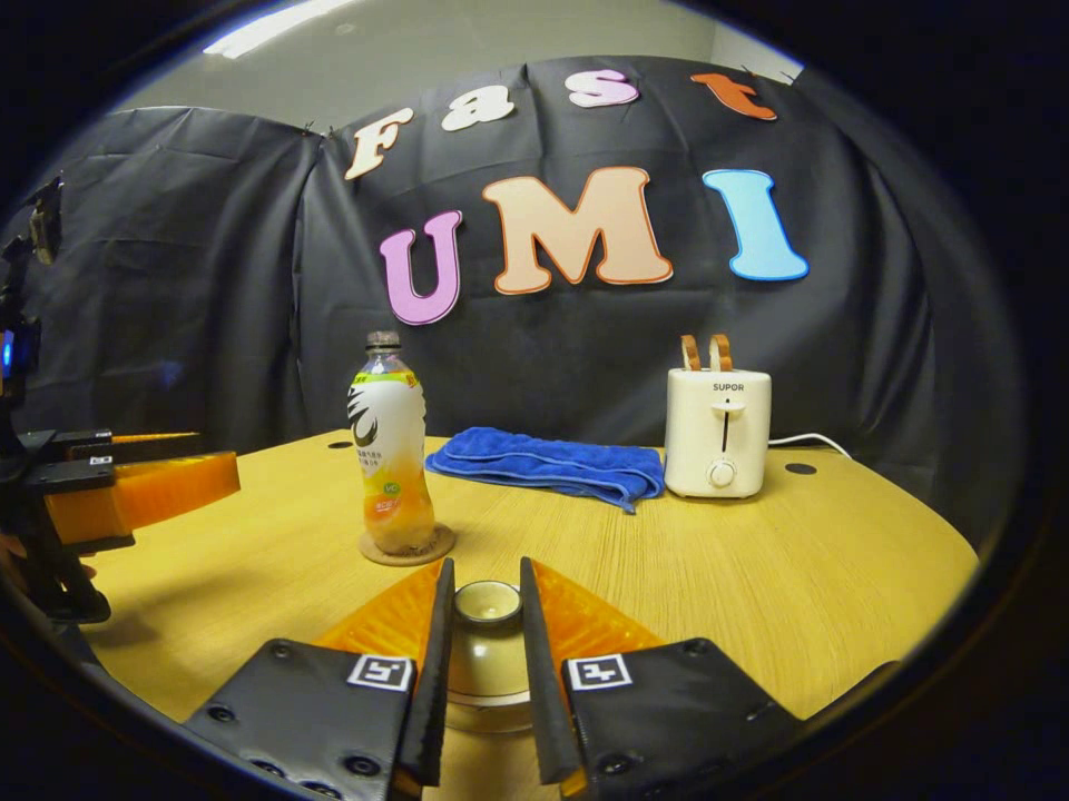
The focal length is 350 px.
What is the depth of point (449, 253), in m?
0.809
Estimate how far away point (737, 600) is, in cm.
18.0
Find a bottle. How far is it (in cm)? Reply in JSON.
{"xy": [383, 396], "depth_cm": 25.7}
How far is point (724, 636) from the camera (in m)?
0.147
